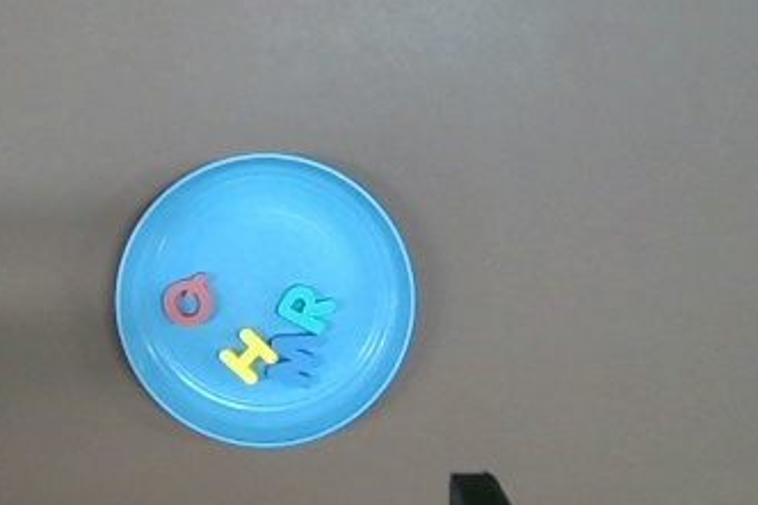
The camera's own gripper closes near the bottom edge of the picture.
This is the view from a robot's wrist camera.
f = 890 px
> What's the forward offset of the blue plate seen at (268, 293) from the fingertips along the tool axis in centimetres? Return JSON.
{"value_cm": 43.1}
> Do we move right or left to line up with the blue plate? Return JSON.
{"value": "right"}
